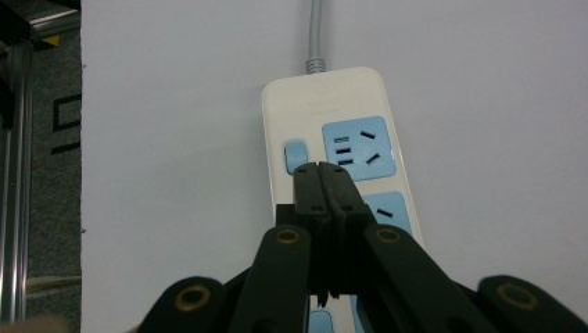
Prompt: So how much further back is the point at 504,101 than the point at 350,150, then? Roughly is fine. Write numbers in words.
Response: three centimetres

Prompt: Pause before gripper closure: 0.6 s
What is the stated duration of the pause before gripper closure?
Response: 0.6 s

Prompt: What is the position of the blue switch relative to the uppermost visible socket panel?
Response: The blue switch is next to the uppermost visible socket panel, on its left side.

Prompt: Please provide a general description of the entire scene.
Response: A white power strip with blue socket panels and a blue switch lies on a plain, pale surface, with a grey cable extending from its far end. A black gripper reaches in from the bottom of the view and obscures part of the strip. Along the left side, a dark floor and a metallic frame are visible.

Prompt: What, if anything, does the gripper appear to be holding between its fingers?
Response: Nothing visible

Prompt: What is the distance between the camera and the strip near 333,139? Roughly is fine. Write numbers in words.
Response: sixteen centimetres

